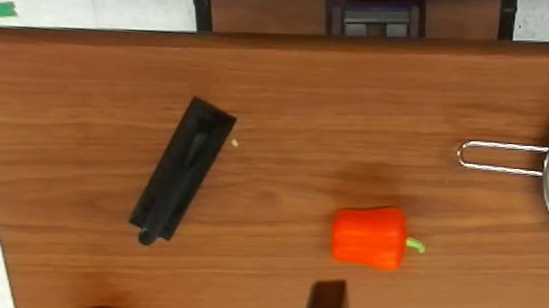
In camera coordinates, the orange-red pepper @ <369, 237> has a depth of 55.1cm.
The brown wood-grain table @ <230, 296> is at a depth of 62.6cm.
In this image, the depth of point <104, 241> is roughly 61.5cm.
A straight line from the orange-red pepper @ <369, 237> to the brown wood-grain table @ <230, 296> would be 14.4cm long.
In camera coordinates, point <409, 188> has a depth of 57.3cm.
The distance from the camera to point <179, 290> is 62.7cm.
